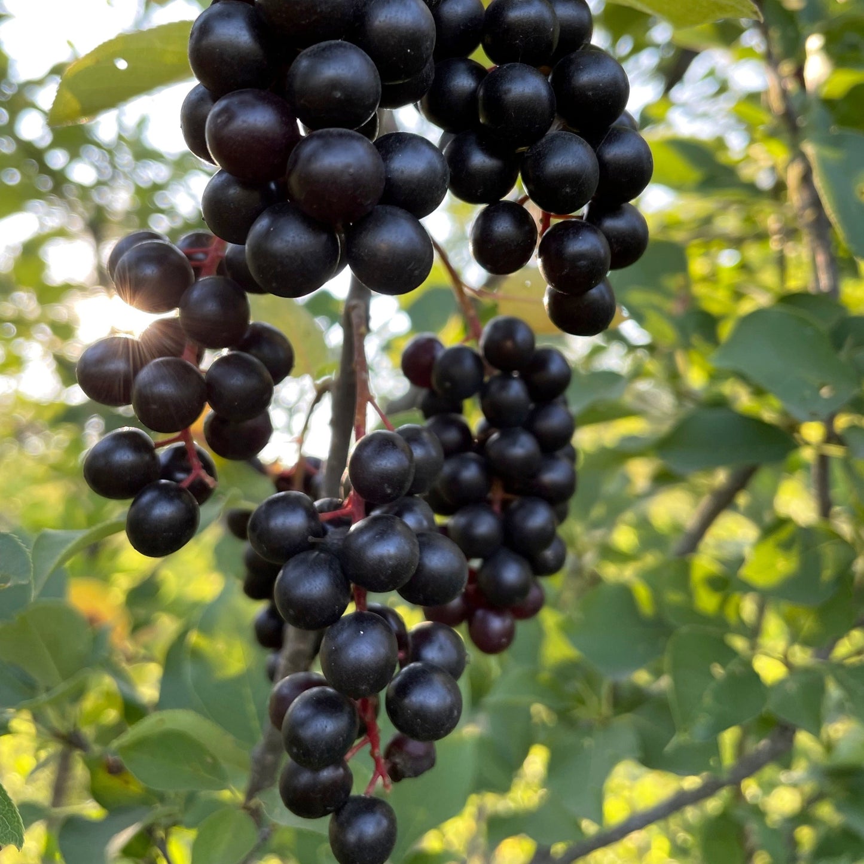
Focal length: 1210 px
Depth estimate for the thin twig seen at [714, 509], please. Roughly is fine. It's roughly 12 in from the lens.
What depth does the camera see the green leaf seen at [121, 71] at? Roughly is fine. Maybe 7 in.
